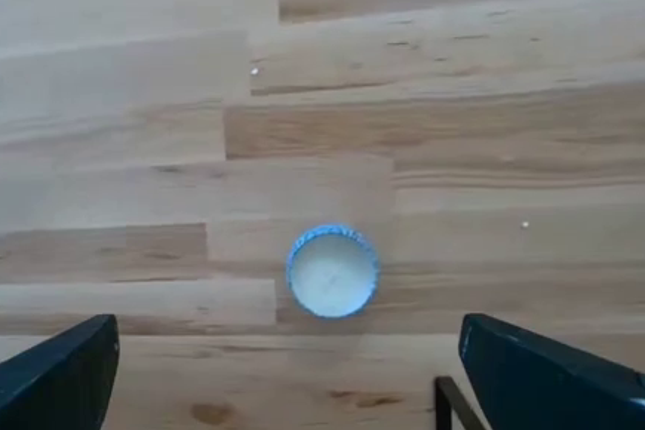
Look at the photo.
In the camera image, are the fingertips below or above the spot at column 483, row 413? above
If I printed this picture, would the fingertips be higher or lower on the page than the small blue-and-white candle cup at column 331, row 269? lower
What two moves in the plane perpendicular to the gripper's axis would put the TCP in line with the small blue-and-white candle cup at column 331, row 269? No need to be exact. right 2 inches / down 3 inches
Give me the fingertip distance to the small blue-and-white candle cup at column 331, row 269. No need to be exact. 9 inches
